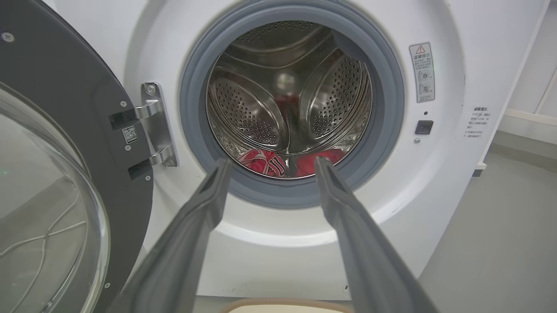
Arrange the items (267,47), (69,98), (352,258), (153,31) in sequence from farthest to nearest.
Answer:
(267,47)
(153,31)
(69,98)
(352,258)

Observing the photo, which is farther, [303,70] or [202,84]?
[303,70]

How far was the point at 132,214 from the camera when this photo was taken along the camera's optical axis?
302 mm

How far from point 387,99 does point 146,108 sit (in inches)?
13.61

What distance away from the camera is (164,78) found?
1.017 ft

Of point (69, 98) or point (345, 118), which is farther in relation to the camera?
point (345, 118)

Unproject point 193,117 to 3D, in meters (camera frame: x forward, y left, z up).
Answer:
(0.335, 0.130, 0.054)

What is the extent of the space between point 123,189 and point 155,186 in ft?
0.301

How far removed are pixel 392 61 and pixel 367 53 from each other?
3.8cm

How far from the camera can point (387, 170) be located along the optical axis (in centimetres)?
36.8

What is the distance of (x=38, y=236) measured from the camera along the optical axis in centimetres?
21.1

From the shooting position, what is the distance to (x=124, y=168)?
11.09 inches

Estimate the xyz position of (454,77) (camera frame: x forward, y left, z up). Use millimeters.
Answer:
(283, -243, 102)

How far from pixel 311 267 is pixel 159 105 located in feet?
1.428

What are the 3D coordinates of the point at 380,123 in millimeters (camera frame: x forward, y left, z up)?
(340, -166, 45)

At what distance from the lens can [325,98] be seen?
0.713m

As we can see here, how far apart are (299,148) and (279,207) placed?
1.357ft

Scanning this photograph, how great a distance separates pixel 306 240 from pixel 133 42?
0.441 m

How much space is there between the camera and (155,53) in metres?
0.294

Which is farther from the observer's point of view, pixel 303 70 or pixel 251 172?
pixel 303 70

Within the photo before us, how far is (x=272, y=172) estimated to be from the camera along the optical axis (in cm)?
56.5

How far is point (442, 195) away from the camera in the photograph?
14.24 inches

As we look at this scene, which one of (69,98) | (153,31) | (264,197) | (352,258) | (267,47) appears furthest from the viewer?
(267,47)
